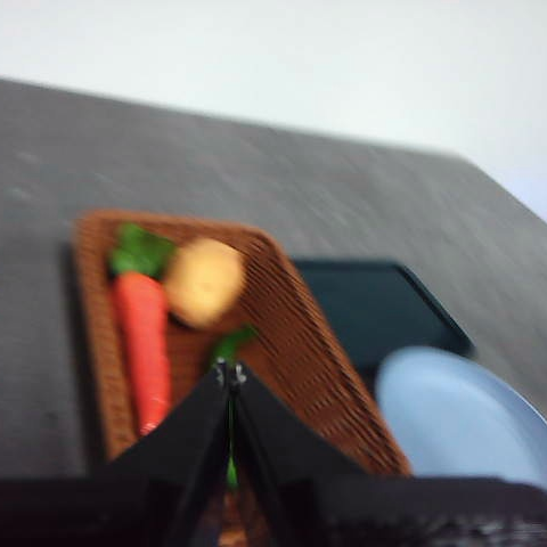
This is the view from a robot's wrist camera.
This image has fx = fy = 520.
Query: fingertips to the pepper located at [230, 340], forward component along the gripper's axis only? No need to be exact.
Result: Around 27 centimeters forward.
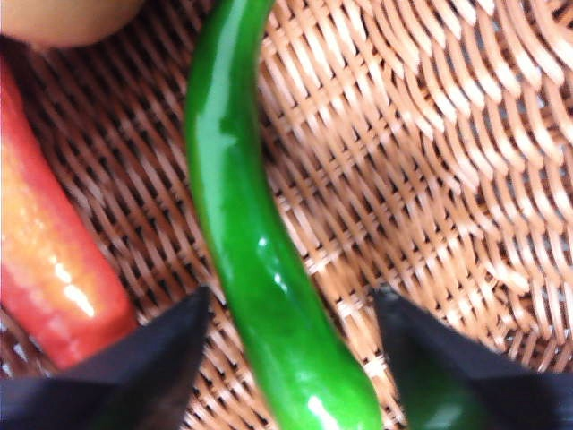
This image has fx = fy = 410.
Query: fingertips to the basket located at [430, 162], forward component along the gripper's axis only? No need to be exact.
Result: Around 2 centimeters forward.
